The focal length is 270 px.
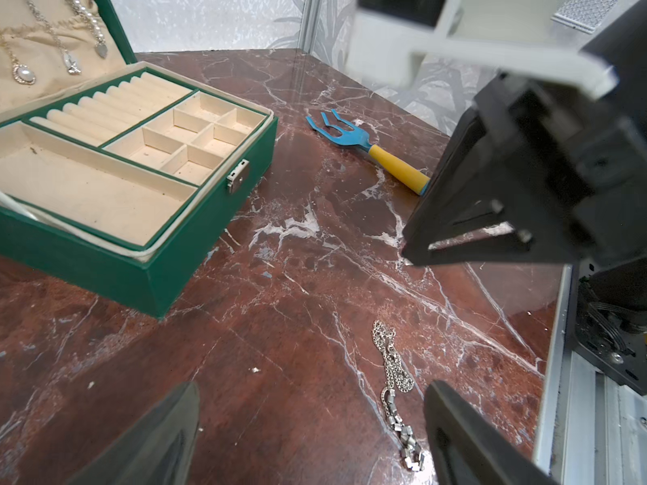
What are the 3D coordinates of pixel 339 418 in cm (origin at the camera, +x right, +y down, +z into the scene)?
(1.0, 11.2, 18.6)

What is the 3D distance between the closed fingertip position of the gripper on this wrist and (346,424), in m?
0.112

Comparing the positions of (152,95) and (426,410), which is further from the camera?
(152,95)

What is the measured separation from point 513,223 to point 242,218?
228 millimetres

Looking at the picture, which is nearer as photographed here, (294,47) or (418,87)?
(418,87)

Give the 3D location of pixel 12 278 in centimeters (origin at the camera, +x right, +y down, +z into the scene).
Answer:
(-21.9, 2.3, 17.9)

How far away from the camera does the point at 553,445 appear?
0.217 m

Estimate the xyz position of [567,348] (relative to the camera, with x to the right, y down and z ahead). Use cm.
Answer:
(24.4, 10.0, 28.7)

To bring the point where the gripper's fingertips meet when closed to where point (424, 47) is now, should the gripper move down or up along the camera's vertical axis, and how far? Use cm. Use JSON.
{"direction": "up", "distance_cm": 11.7}

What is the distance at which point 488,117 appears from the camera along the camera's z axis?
0.428 ft

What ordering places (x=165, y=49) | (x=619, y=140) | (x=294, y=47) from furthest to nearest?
(x=294, y=47), (x=165, y=49), (x=619, y=140)

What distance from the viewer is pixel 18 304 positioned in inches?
6.71

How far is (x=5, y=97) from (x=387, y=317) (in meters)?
0.366

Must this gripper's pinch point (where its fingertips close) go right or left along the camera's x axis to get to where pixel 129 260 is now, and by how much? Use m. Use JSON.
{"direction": "left", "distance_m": 0.108}

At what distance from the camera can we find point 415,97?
0.674 meters

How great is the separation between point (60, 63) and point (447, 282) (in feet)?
1.422

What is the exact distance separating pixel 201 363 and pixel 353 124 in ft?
1.376

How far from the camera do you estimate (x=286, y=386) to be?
188mm

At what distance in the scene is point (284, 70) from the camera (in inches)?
23.35

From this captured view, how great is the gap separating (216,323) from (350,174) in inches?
10.51

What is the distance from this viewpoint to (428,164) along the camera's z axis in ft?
1.580

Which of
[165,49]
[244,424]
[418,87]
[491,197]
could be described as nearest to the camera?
[491,197]

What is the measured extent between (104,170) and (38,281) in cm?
8.8

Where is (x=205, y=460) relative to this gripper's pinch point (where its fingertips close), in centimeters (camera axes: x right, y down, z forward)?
(-6.2, 6.6, 5.6)

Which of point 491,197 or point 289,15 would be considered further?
point 289,15

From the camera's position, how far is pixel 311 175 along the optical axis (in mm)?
363

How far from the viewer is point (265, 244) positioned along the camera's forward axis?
26.4 centimetres
